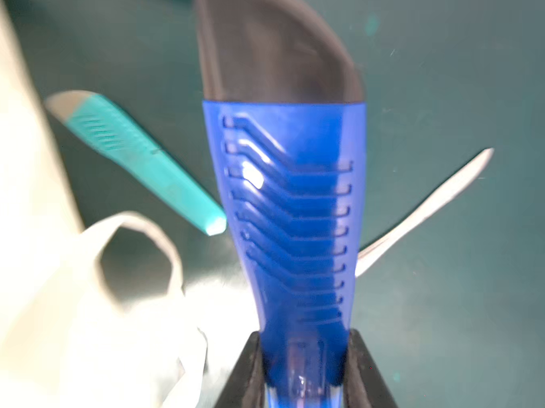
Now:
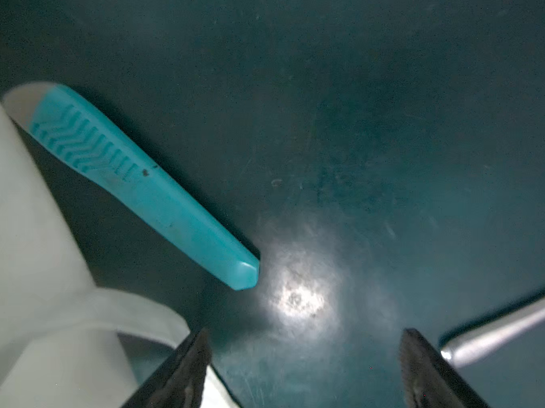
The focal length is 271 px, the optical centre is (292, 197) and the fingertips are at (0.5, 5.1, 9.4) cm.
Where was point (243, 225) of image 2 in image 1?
[215, 191]
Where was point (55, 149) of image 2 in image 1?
[88, 134]
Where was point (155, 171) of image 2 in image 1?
[159, 152]
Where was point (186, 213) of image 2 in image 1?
[179, 180]
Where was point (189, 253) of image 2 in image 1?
[180, 208]
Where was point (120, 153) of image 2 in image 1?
[137, 139]
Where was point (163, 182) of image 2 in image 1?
[164, 160]
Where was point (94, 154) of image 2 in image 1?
[119, 138]
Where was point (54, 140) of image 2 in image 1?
[89, 128]
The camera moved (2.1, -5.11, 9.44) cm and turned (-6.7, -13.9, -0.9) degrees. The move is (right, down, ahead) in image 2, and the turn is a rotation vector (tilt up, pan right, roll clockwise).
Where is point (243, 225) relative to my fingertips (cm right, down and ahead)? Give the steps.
Same point in image 1: (215, 191)
Lens distortion: small
With the camera's turn undone = (215, 191) rotated by (6.7, 13.9, 0.9) degrees = (283, 159)
Shift in y = 159 - 225 = -66 px
Pixels from centre = 159 - 197 = -38 px
Depth = (focal length * move down - pixels from centre * move ahead) / shift = (271 * (-5.11) - (-38) * 9.44) / (-66) = (-1384.81 - (-358.72)) / (-66) = -1026.09 / (-66) = 15.5 cm
Right of the camera = (x - centre x) * depth / focal length = (243 - 292) * 15.5 / 271 = -2.8 cm
Down from the camera = (y - centre y) * depth / focal length = (225 - 197) * 15.5 / 271 = 1.6 cm
Offset = (right, down, depth) - fingertips = (-2.8, 1.6, 15.5) - (0.5, 5.1, 9.4) = (-3.3, -3.5, 6.1) cm
Between the fingers? no
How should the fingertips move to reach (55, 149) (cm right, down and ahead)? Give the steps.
Same point in image 1: (88, 134)
Lens distortion: small
With the camera's turn undone = (88, 134) rotated by (6.7, 13.9, 0.9) degrees = (173, 108)
Shift in x = 173 - 55 = 118 px
Pixels from centre = 173 - 292 = -119 px
Depth = (focal length * move right - pixels from centre * move ahead) / shift = (271 * 2.1 - (-119) * 9.44) / 118 = (569.1 - (-1123.36)) / 118 = 1692.46 / 118 = 14.3 cm
Right of the camera ~ -12.6 cm
Down from the camera ~ -2.4 cm
Offset = (right, down, depth) - fingertips = (-12.6, -2.4, 14.3) - (0.5, 5.1, 9.4) = (-13.1, -7.5, 4.9) cm
Between the fingers? no
